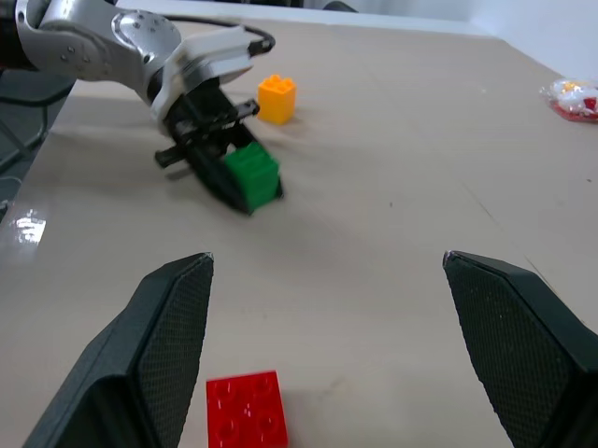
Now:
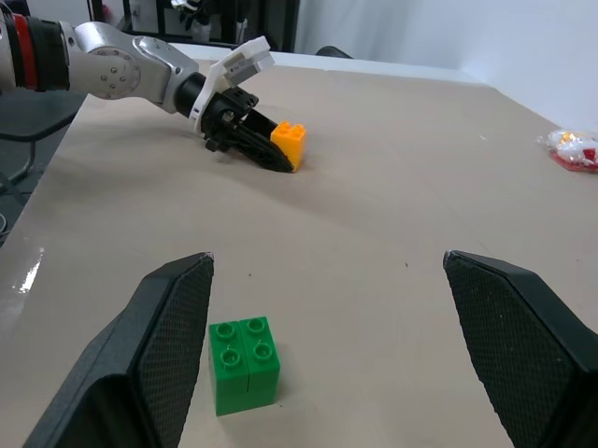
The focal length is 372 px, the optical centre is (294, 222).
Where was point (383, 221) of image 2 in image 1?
[372, 166]
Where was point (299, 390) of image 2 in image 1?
[282, 302]
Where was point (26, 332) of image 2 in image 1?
[47, 254]
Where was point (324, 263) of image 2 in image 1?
[312, 201]
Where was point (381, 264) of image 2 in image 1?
[366, 202]
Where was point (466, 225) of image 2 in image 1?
[453, 170]
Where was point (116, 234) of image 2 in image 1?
[122, 176]
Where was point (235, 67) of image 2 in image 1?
moved
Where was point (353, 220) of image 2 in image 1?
[343, 165]
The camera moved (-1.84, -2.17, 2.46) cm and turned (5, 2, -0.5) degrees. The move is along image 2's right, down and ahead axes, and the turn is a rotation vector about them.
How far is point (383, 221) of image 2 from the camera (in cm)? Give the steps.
Same point in image 1: (372, 166)
Lens distortion: small
With the camera's turn undone = (372, 166) rotated by (-5, -2, 0.5) degrees = (358, 200)
Disparity in x = 358 - 383 = -25 px
Pixels from centre = 358 - 294 = 64 px
Depth = (focal length × move right - pixels from centre × move ahead) / disparity = (372 × (-1.84) - 64 × 2.46) / (-25) = (-684.48 - 157.44) / (-25) = -841.92 / (-25) = 33.7 cm
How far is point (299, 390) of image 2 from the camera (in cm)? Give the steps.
Same point in image 1: (282, 302)
Lens distortion: small
With the camera's turn undone = (282, 302) rotated by (-5, -2, 0.5) degrees = (268, 337)
Disparity in y = 337 - 390 = -53 px
Pixels from centre = 337 - 222 = 115 px
Depth = (focal length × move down - pixels from centre × move ahead) / disparity = (372 × (-2.17) - 115 × 2.46) / (-53) = (-807.24 - 282.9) / (-53) = -1090.14 / (-53) = 20.6 cm
